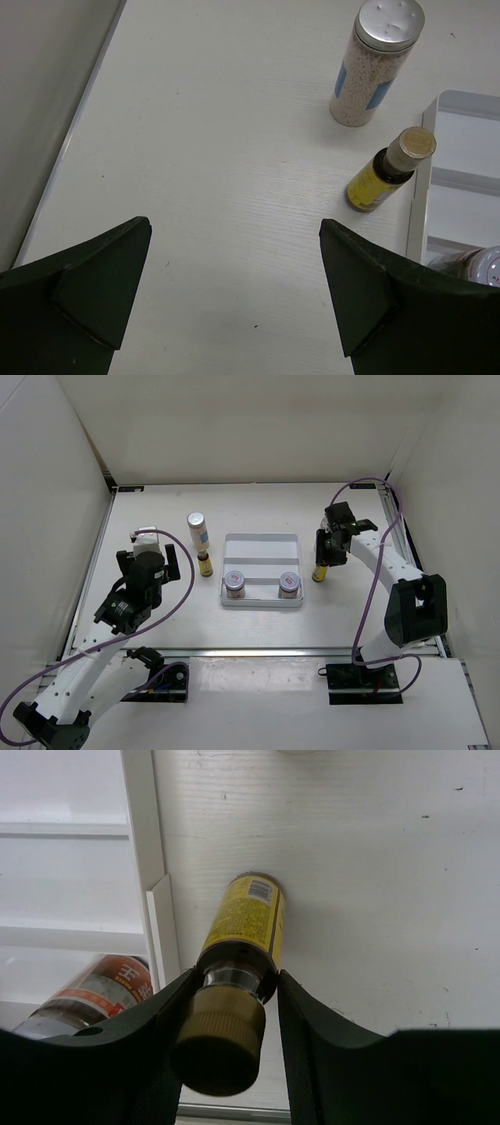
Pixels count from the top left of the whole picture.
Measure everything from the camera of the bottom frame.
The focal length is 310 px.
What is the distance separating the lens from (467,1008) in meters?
0.251

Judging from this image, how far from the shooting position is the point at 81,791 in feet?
0.640

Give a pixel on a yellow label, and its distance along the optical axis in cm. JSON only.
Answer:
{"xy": [243, 915], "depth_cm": 15.5}

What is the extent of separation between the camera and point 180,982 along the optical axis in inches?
4.88

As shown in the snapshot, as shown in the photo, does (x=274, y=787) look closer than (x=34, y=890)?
Yes

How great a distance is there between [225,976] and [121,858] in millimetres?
144

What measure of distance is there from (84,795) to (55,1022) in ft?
0.470

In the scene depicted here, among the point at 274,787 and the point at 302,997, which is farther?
the point at 274,787

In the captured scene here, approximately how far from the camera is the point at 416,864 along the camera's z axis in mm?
203

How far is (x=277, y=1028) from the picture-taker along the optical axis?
0.280 m

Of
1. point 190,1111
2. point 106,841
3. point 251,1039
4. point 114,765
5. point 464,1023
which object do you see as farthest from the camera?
point 190,1111

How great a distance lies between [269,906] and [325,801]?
79 mm

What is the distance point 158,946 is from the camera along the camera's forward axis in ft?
0.664

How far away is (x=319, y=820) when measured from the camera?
7.72 inches

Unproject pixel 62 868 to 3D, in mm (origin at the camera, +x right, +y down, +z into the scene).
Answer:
(-137, -54, 221)

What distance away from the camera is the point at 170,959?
8.97 inches

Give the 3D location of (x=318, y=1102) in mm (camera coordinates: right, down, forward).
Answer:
(15, 35, 67)

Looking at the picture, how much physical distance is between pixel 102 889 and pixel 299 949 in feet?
0.509
